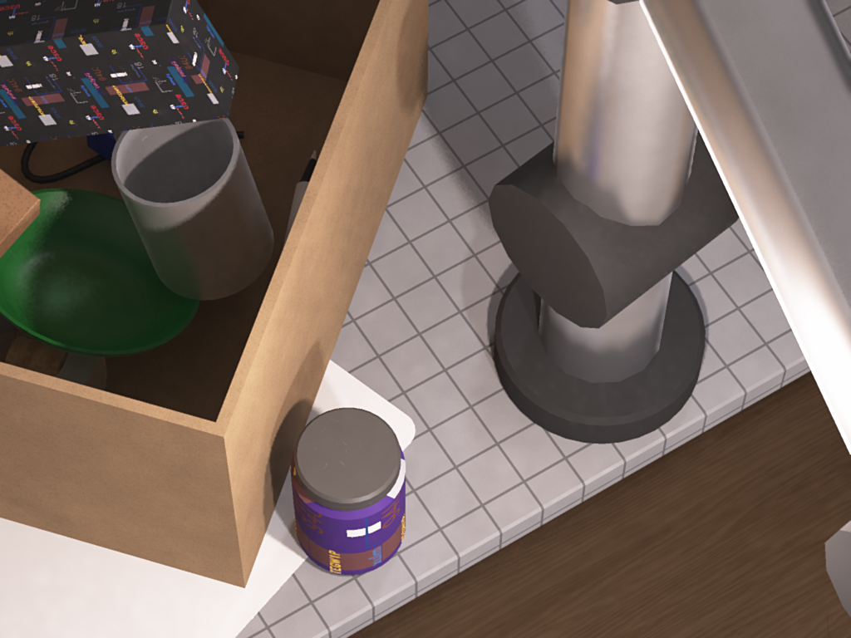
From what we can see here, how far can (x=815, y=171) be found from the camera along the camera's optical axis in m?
1.252

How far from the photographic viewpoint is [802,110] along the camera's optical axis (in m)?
1.255

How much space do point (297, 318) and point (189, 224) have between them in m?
0.097

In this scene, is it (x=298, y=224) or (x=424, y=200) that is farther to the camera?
(x=424, y=200)

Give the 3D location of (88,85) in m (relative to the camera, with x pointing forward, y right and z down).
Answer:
(1.642, -0.211, -0.146)

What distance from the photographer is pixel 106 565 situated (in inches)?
67.08

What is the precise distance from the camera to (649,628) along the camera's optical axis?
2.646 metres

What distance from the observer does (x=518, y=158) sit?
185.8 cm

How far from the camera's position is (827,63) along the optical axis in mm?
1266

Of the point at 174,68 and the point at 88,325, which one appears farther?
the point at 88,325

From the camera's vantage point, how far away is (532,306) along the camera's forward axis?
1.760m

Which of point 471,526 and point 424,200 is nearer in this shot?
point 471,526

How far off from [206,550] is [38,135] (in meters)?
0.289

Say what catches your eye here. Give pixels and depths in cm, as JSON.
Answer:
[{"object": "mug", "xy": [201, 228], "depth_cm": 166.2}, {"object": "bowl", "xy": [88, 280], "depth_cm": 174.9}]

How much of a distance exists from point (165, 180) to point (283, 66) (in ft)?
0.631

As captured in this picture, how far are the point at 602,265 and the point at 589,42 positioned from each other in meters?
0.182

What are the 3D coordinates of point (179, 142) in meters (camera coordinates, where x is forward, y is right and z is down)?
(1.713, -0.161, -0.115)

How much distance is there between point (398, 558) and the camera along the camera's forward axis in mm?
1708
